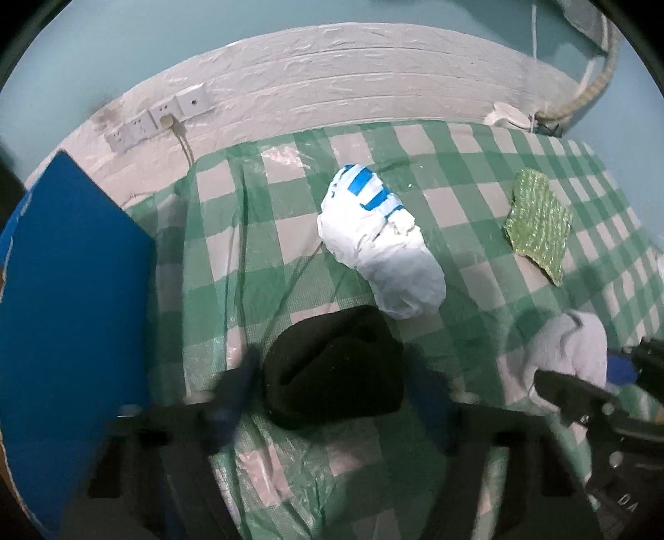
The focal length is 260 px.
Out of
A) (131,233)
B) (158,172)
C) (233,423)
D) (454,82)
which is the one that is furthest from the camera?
(158,172)

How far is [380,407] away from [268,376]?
43 millimetres

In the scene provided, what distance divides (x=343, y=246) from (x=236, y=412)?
0.093 meters

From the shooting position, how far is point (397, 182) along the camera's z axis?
0.185 meters

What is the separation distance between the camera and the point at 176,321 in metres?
0.135

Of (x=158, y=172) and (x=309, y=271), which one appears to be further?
(x=158, y=172)

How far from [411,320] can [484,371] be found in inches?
2.38

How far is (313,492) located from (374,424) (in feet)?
0.172

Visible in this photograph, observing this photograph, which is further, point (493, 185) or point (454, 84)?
point (454, 84)

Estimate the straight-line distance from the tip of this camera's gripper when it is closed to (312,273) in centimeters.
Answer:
4.7

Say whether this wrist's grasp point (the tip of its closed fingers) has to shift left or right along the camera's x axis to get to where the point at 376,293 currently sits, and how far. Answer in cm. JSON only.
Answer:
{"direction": "right", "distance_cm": 2.4}

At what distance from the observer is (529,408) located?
11.7 centimetres

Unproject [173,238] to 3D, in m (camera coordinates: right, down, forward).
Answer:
(-0.116, -0.030, 0.162)

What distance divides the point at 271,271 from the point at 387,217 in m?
0.076

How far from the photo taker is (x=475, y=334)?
144mm

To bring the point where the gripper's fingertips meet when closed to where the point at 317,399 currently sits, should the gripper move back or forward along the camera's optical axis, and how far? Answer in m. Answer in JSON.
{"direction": "back", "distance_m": 0.051}

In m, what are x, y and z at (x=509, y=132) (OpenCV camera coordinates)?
(0.203, -0.167, 0.199)

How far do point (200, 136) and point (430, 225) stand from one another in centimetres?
67.1

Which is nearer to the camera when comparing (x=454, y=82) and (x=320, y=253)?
(x=320, y=253)

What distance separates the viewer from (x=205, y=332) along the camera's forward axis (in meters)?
0.130

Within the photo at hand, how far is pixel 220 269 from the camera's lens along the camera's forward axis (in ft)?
0.483

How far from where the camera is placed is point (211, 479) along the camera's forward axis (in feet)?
0.137

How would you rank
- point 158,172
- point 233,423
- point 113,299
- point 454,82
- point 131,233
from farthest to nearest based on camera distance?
point 158,172, point 454,82, point 131,233, point 113,299, point 233,423

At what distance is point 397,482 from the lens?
4.14 inches

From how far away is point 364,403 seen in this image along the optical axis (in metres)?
0.082

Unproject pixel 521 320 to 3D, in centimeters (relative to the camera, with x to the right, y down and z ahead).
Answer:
(13.9, 3.0, 14.5)

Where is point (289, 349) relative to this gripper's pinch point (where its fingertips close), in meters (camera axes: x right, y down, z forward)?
(-0.015, -0.008, -0.037)
